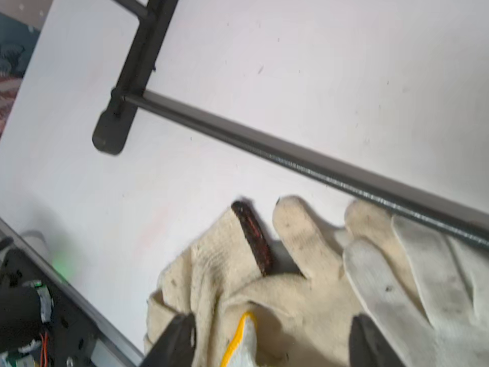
the beige knit glove @ (216, 267) lateral displacement from the jaws: 1.8 inches to the left
end effector approach offset of the beige knit glove @ (216, 267): 6.0 inches
